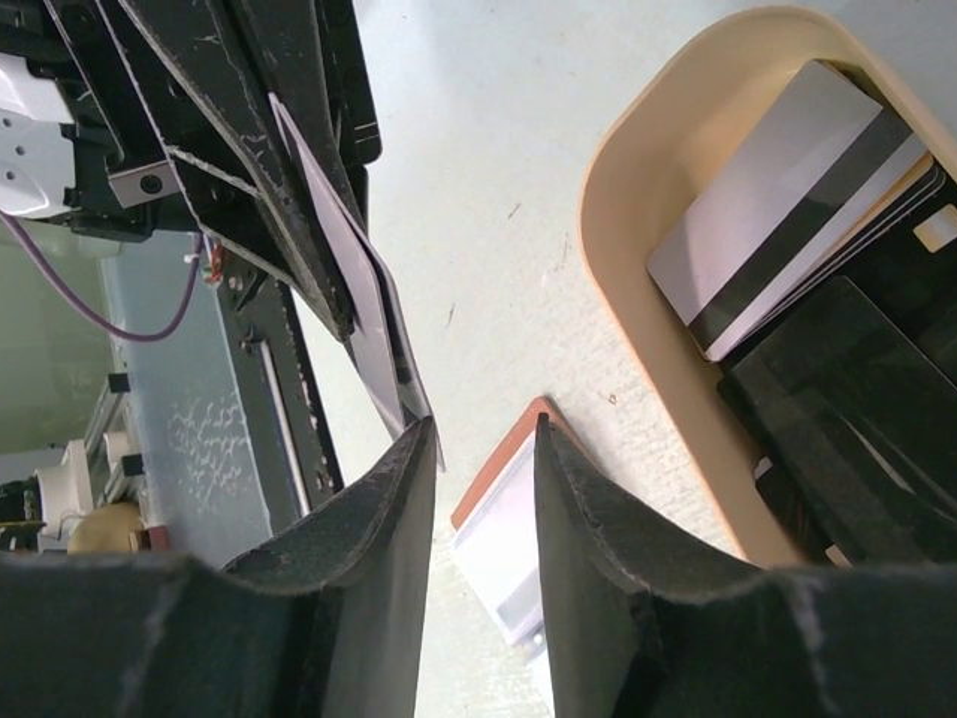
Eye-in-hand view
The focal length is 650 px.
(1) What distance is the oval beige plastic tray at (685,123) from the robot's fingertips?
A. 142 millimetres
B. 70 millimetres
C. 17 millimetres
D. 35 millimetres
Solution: A. 142 millimetres
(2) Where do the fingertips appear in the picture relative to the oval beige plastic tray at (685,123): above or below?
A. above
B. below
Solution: B. below
